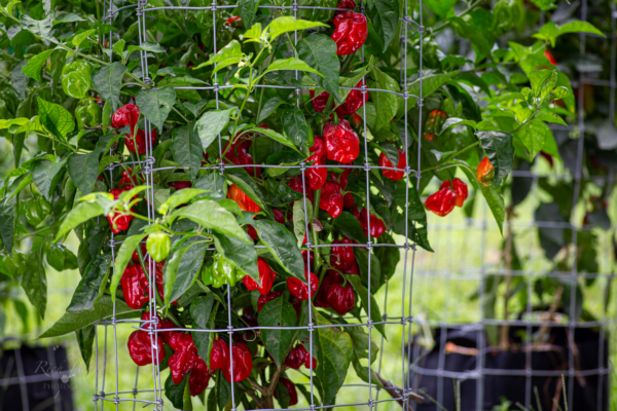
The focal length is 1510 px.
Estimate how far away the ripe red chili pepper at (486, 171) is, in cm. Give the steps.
Edges: (486, 157), (483, 185)
Real span ≈ 3.4 cm
Span in pixels = sqrt((486 - 483)^2 + (185 - 157)^2) = 28 px
Depth = focal length * real span / span in pixels = 1510 * 3.4 / 28 = 183.4 cm
